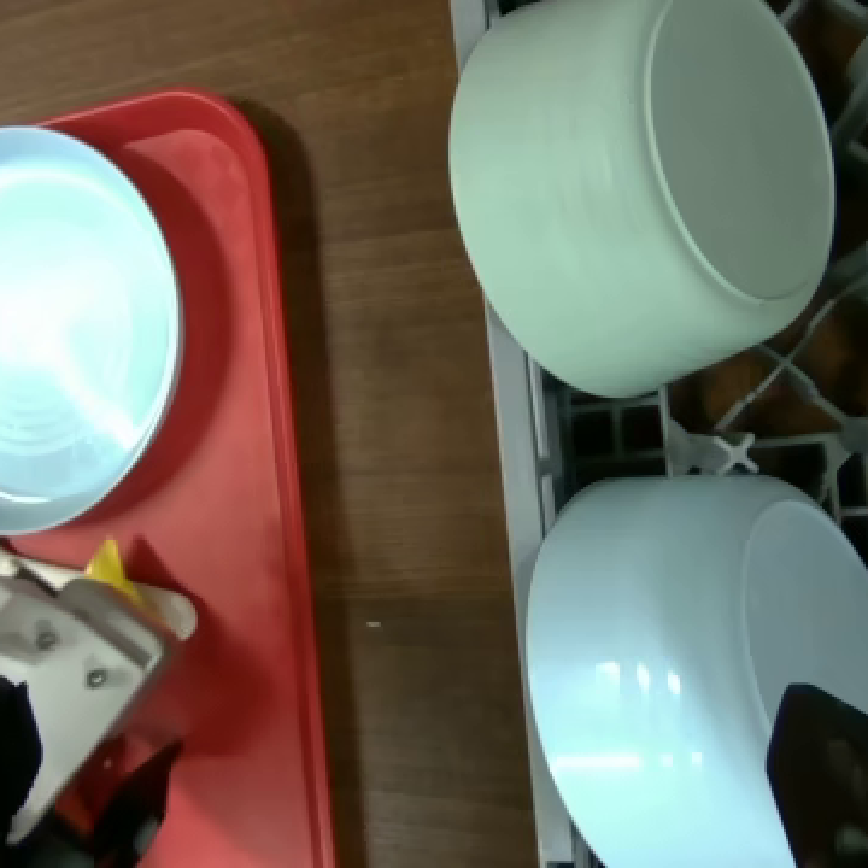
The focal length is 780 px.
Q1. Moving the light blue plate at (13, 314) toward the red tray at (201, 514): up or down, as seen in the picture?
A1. Down.

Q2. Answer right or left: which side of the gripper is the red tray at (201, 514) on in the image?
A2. Left.

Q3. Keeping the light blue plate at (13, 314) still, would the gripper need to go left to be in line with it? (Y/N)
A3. Y.

